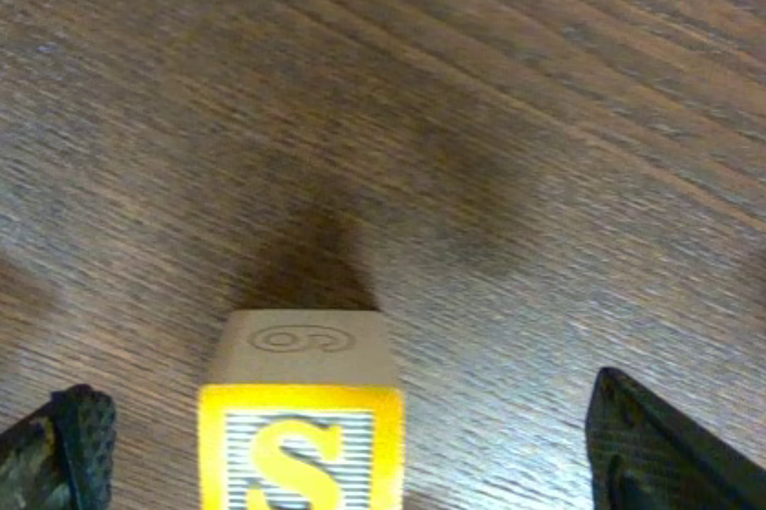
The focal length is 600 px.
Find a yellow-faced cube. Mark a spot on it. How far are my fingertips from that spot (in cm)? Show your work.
Where the fingertips would meet: pixel (323, 416), depth ≈ 9.5 cm
Yellow-faced cube: pixel (302, 397), depth ≈ 8.7 cm
Ahead = object depth − fingertip depth = 8.7 − 9.5 = -0.8 cm
Right of the fingertips ≈ -0.3 cm
Down from the fingertips ≈ -0.6 cm
Distance = √(ahead² + right² + down²) = √((-0.8)² + (-0.3)² + (-0.6)²) = 1.0 cm
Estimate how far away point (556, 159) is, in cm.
11.3
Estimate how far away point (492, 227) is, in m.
0.12
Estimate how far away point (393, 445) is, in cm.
8.9
